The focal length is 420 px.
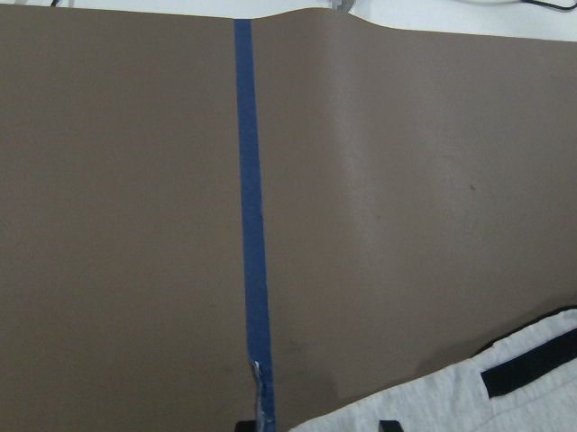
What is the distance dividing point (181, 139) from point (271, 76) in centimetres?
6.6

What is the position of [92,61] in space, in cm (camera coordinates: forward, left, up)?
(22.6, 10.6, 8.5)

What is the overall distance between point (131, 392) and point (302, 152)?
0.137m

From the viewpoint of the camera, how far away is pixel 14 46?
22.2cm

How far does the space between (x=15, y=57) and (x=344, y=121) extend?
179 mm

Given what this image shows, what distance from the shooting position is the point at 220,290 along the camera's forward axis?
0.613 feet

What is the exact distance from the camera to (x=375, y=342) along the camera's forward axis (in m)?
0.188

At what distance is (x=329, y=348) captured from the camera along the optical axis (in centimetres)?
18.4

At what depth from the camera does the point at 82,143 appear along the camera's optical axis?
0.205m

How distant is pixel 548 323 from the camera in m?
0.201

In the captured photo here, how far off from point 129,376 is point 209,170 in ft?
0.329

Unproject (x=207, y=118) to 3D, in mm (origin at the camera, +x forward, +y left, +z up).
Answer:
(222, 43, 53)

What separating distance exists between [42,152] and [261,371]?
0.145 m

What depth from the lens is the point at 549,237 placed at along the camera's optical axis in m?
0.225

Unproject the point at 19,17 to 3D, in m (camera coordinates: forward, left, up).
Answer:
(0.230, 0.149, 0.111)

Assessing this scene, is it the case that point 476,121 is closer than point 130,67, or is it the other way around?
point 130,67

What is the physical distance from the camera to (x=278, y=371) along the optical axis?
17.7cm

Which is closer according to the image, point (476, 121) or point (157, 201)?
point (157, 201)

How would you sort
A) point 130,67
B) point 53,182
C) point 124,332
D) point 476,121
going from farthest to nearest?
point 476,121 → point 130,67 → point 53,182 → point 124,332

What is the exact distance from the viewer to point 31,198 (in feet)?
0.625

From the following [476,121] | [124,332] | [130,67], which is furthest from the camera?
[476,121]

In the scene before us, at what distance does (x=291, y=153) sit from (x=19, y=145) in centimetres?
13.2

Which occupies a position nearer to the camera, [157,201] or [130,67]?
[157,201]
